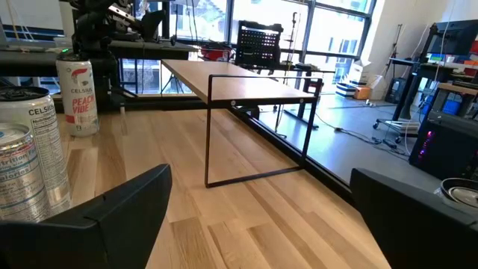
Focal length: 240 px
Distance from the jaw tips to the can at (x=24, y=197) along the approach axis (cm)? It's 8.5 centimetres.
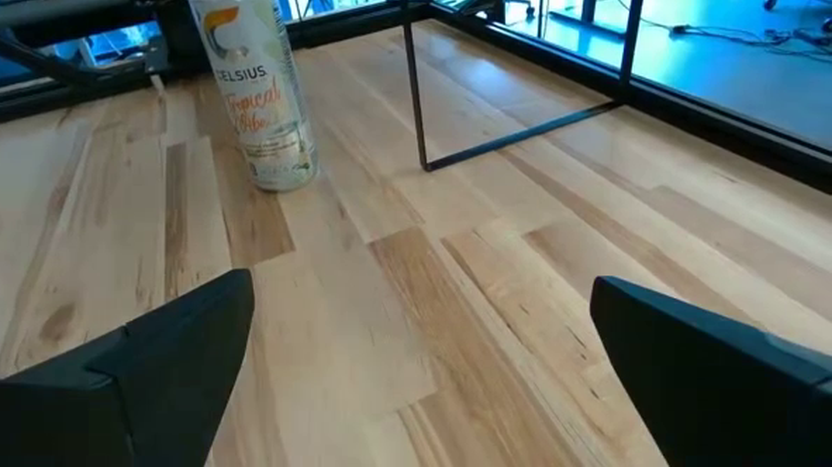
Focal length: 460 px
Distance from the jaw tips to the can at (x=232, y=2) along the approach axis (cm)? It's 21.4 centimetres.
